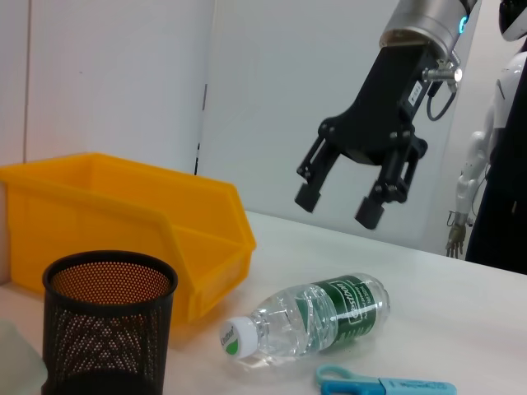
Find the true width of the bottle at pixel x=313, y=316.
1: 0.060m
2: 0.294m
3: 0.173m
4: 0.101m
1
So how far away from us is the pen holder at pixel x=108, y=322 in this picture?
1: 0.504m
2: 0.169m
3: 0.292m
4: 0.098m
3
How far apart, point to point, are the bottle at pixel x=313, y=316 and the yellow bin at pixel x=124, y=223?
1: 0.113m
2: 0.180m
2
